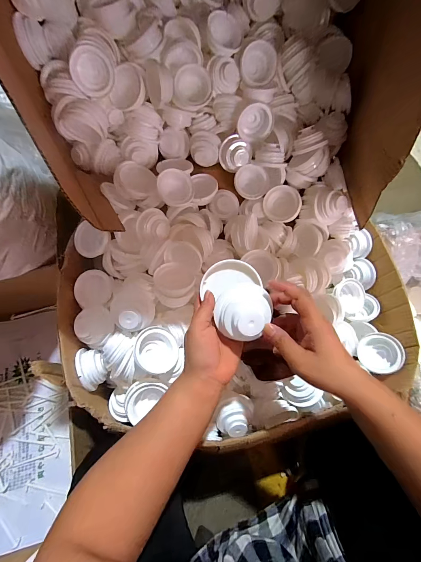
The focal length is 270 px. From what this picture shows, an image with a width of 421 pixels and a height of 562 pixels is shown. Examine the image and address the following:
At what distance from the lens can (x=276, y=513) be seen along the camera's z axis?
49.3cm

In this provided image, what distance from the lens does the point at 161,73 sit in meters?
0.469

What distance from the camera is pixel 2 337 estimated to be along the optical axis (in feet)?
2.533

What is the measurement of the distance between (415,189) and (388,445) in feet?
4.987

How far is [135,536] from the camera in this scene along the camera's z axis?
0.261 meters

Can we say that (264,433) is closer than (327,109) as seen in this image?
Yes

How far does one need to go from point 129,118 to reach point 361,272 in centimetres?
58.3

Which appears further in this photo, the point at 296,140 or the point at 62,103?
the point at 296,140

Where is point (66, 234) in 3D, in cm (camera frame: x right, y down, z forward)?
(-27.9, -8.9, 52.1)

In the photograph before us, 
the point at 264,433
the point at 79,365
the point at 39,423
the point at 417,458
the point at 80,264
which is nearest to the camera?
the point at 417,458

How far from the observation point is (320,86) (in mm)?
535

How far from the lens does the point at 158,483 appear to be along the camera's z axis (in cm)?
27.7

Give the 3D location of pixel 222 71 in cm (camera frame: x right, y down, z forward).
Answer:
(2.3, -39.5, 50.5)

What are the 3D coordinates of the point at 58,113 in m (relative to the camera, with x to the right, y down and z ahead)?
(-0.265, -0.292, 0.467)

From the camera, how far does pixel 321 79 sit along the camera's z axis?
52.8 centimetres

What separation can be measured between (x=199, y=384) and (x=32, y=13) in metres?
0.623

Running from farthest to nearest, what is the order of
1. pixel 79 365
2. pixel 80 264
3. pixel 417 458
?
pixel 80 264 → pixel 79 365 → pixel 417 458

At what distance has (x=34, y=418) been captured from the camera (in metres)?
0.704

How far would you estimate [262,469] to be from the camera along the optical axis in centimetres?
71.1

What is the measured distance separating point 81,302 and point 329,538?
538 millimetres

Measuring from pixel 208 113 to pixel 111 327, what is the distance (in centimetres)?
47.6

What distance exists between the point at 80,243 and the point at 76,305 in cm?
12.2
